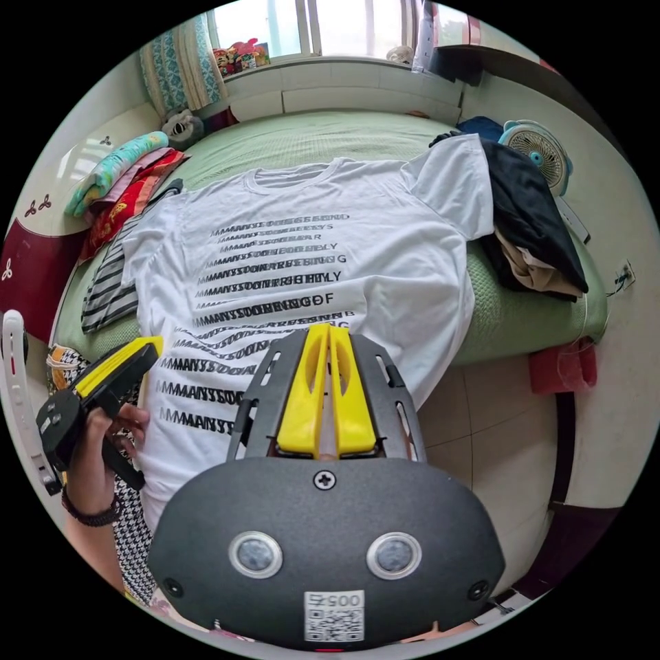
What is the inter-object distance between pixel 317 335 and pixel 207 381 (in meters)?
0.113

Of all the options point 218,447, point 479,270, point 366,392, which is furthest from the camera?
point 479,270

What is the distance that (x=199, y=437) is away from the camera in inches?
4.96

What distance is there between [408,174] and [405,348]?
340 mm

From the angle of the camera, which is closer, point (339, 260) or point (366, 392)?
point (366, 392)

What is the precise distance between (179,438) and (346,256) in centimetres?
26.5

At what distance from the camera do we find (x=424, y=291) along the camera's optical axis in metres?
0.208

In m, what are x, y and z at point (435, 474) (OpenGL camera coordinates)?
(0.031, -0.043, -0.043)

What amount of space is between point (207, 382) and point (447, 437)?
723 millimetres

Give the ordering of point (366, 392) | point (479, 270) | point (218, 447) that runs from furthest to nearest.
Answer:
point (479, 270) > point (218, 447) > point (366, 392)

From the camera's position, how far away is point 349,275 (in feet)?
0.708

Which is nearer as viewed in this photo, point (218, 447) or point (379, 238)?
point (218, 447)

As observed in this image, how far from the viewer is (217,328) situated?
0.199 meters

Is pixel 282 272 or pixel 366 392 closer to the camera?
pixel 366 392

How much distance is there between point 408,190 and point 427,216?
82 millimetres

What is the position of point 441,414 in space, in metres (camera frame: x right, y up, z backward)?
(0.380, -0.284, -0.566)

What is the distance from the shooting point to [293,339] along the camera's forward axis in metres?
0.101

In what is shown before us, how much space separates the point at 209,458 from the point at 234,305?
164mm

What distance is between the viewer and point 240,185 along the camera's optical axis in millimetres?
311

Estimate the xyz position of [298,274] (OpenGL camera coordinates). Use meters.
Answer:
(-0.041, 0.069, -0.223)

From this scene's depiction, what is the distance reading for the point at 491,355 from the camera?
0.780 ft

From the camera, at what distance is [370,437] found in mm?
60

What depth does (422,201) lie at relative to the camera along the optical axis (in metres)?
0.252
